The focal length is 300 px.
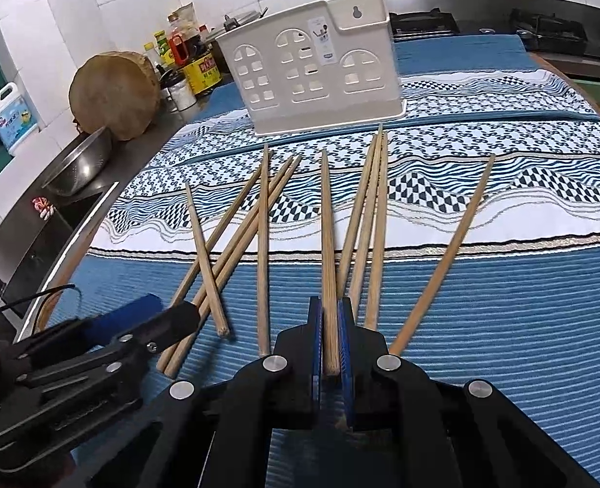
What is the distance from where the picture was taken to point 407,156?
0.794ft

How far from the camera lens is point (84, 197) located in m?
0.611

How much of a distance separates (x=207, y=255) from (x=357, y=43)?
24.3cm

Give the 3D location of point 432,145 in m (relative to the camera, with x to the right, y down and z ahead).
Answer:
(0.123, -0.092, 0.249)

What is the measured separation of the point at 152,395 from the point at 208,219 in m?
0.177

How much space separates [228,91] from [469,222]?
596mm

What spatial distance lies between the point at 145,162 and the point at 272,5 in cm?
81.4

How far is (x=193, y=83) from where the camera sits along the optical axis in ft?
2.485

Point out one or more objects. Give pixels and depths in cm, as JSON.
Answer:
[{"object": "cloth", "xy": [545, 338], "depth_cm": 11.4}, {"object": "steel bowl", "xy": [77, 161], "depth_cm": 60.9}, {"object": "round wooden board", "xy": [114, 95], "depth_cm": 66.8}, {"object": "holder", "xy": [317, 66], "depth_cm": 27.0}]

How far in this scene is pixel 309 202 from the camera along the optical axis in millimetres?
251

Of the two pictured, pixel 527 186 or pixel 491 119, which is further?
pixel 491 119

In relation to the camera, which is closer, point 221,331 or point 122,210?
point 221,331

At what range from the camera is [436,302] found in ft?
0.512

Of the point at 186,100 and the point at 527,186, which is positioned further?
the point at 186,100

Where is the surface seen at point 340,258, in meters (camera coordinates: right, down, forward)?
(0.027, 0.010, 0.196)

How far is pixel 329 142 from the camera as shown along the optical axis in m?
0.307

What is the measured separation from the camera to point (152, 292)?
0.249 metres

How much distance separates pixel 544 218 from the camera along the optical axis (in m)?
0.157
